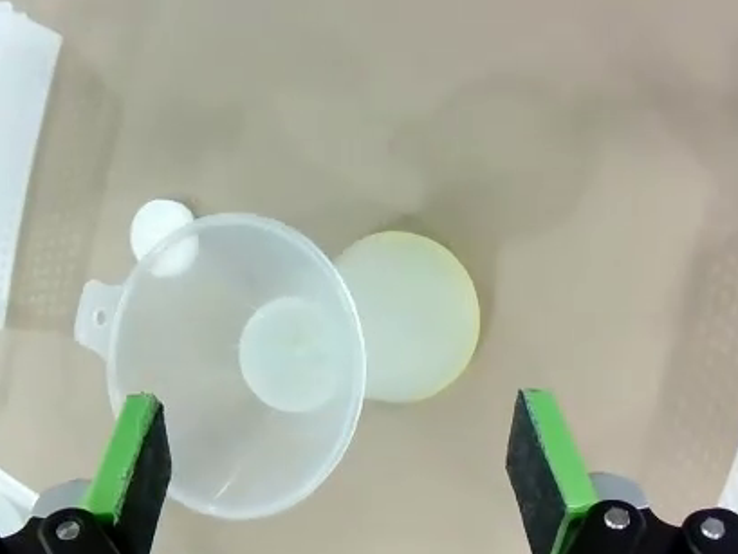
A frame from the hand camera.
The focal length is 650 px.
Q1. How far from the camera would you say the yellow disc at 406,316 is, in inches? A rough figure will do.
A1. 16 in

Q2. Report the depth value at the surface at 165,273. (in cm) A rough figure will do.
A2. 22 cm

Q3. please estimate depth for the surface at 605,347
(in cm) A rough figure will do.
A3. 37 cm

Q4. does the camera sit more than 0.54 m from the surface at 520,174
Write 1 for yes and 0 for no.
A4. 0

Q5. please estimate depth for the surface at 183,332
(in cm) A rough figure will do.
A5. 24 cm

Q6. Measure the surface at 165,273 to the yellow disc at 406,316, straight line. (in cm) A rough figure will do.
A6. 20 cm

